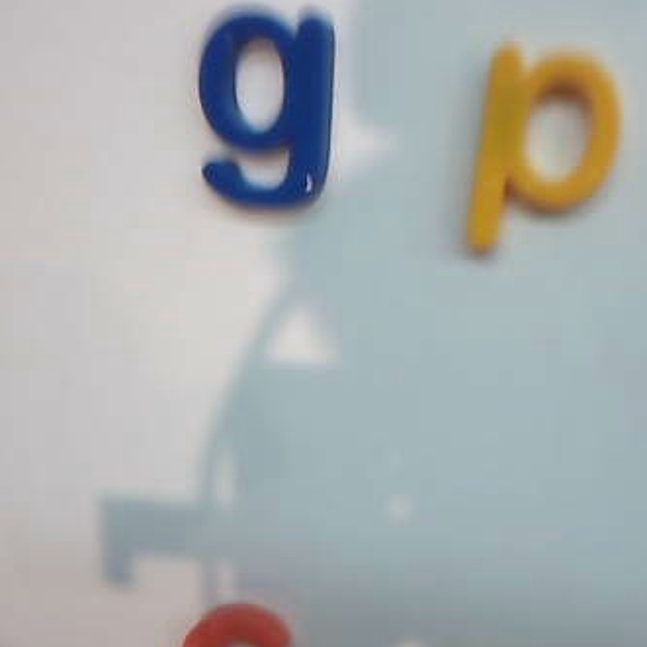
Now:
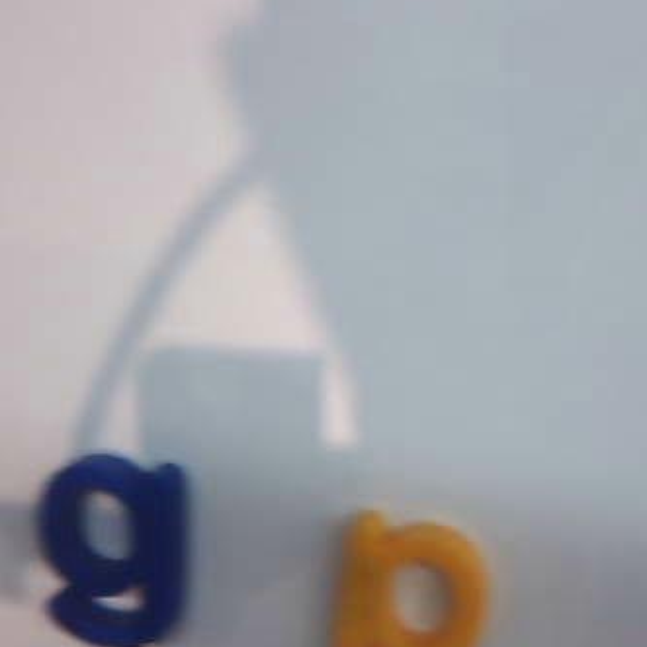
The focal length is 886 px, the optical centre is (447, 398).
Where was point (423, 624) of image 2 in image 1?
[558, 166]
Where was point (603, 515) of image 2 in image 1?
out of view
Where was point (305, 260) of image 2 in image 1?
out of view
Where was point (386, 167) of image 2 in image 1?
out of view
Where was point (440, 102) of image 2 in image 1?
out of view
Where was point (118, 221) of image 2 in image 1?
out of view
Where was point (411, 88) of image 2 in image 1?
out of view
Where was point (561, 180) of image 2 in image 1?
out of view
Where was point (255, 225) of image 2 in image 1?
out of view
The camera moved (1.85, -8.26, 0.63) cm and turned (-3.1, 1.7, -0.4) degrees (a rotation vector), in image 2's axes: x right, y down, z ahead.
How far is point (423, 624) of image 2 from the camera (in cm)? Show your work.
Same point in image 1: (558, 166)
Lens distortion: small
Corrected for the turn = (558, 166) rotated by (3.1, -1.7, 0.4) degrees = (535, 116)
Parallax in y = 116 - 624 = -508 px
Pixels from centre = 116 - 398 = -282 px
Depth = (focal length · move down - pixels from centre · move ahead) / parallax = (886 · (-8.26) - (-282) · 0.63) / (-508) = (-7318.36 - (-177.66)) / (-508) = -7140.7 / (-508) = 14.1 cm
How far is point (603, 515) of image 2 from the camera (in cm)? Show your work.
Same point in image 1: out of view, so can't triangulate
Estimated depth ≈ 13.4 cm
